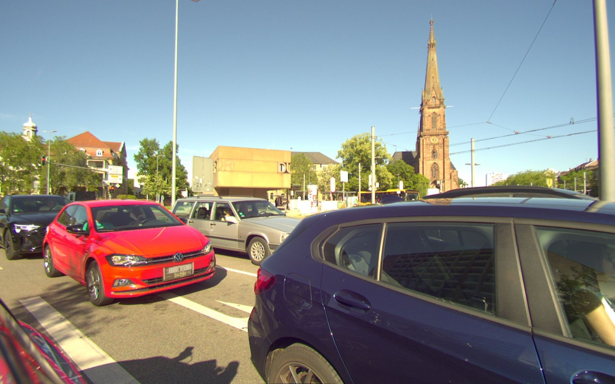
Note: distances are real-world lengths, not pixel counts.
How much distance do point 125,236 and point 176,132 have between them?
1296 centimetres

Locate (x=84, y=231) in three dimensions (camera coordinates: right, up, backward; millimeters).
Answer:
(-3200, -578, -4688)

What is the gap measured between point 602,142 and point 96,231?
9.51 meters

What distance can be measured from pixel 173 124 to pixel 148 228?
12514mm

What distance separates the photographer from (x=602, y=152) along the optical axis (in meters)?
6.51

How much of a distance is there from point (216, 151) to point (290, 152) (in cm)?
916

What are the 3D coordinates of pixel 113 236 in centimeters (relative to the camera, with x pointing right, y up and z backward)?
(-267, -63, -451)

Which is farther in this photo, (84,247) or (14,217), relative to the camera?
(14,217)

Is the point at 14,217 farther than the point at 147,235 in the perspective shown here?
Yes

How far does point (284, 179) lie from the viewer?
40.5m

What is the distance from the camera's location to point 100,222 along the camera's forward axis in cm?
567

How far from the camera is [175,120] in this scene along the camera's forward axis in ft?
53.7

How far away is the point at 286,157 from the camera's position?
40768mm

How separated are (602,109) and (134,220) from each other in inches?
380

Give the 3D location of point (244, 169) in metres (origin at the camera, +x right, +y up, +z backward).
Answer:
(-7.01, 2.55, -38.68)

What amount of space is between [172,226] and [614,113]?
881 centimetres

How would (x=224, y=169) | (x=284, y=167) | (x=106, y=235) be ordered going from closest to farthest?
(x=106, y=235), (x=224, y=169), (x=284, y=167)

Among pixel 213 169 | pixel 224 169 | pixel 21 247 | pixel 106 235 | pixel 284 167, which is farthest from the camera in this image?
pixel 284 167

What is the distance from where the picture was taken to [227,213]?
8.16m

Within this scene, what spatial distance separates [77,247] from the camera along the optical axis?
4.63 metres

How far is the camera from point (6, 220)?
7.94 m

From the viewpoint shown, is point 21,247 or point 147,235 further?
point 21,247

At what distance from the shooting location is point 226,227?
23.8 ft
